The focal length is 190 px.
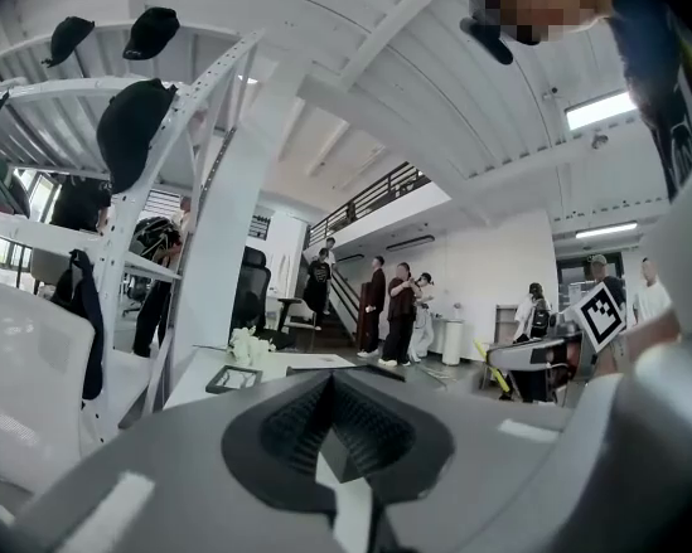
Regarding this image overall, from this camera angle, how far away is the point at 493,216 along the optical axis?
9.460ft

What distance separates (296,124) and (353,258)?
4.327 m

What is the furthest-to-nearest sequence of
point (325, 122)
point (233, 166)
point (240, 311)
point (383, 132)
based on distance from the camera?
point (325, 122), point (383, 132), point (240, 311), point (233, 166)

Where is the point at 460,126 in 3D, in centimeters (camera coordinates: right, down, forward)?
(120.8, -154.8, 152.3)

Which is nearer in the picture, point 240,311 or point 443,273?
point 240,311

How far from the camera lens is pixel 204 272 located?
2.079 feet

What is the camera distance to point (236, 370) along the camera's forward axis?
1.451ft

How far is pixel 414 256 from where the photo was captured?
4210mm

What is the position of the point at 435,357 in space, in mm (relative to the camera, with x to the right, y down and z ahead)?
(1724, 1531, 3314)

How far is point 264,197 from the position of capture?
18.963 ft

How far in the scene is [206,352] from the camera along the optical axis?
52.5 cm

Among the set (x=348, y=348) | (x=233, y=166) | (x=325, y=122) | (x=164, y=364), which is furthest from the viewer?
(x=325, y=122)

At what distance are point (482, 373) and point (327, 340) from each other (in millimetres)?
2634

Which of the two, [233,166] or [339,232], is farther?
[339,232]

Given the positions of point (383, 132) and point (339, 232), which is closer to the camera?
point (383, 132)

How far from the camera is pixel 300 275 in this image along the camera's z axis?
10.115 ft

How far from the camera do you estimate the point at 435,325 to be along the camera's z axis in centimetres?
347.8

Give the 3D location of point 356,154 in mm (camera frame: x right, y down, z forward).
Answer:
(351, -3761, 5281)

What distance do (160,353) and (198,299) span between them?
0.293m

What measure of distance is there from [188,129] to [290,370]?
2.432 feet

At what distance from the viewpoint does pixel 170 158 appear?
0.474 metres

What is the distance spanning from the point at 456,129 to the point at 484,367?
10.898 feet

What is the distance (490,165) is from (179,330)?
10.707ft
